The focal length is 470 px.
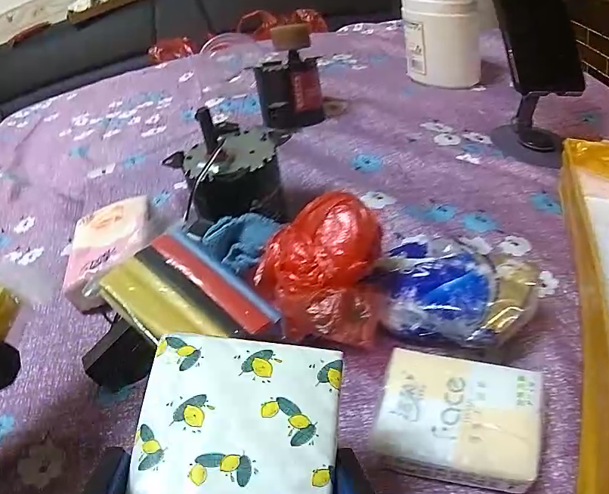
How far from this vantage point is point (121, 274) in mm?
222

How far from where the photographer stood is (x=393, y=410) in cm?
16.5

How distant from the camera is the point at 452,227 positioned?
0.915ft

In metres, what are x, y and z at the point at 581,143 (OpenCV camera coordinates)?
(0.195, -0.081, 0.280)

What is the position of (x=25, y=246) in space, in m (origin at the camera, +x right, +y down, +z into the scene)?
(-0.221, -0.008, 0.326)

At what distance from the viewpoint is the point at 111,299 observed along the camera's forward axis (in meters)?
0.215

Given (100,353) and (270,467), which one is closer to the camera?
(270,467)

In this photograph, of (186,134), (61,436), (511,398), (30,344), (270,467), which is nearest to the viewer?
(270,467)

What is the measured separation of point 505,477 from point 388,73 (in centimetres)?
47.8

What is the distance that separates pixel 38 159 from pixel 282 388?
0.489 metres

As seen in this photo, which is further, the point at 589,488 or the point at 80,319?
the point at 80,319

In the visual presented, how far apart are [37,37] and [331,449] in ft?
5.804

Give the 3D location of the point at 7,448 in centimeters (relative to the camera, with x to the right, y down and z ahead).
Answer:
(-14.4, 9.5, 17.7)

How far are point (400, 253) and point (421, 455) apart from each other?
111mm

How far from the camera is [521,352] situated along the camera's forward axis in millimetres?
196

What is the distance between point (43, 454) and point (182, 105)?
433 mm

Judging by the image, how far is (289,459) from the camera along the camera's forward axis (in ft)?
0.327

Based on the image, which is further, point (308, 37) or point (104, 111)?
point (104, 111)

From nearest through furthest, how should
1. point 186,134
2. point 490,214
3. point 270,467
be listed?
point 270,467
point 490,214
point 186,134

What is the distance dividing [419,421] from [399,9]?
63.51 inches

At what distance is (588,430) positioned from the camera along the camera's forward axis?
5.72 inches

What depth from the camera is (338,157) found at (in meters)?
0.360

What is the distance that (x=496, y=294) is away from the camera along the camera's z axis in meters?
0.186
